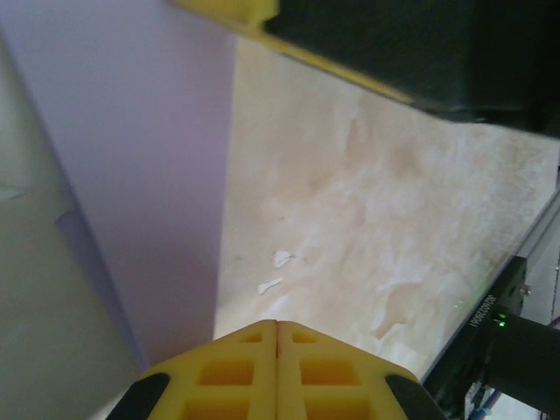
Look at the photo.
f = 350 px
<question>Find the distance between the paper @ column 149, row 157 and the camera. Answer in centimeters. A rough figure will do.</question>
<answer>About 8 centimeters.</answer>
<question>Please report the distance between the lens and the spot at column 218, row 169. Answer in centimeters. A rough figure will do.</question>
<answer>About 10 centimeters.</answer>
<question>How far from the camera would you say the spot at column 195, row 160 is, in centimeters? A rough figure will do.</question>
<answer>About 9 centimeters.</answer>
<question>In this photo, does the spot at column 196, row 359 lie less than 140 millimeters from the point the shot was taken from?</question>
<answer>Yes.</answer>
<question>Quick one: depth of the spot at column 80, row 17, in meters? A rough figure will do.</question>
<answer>About 0.07 meters.</answer>
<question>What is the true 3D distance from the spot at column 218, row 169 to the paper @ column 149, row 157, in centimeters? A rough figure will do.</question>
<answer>About 2 centimeters.</answer>
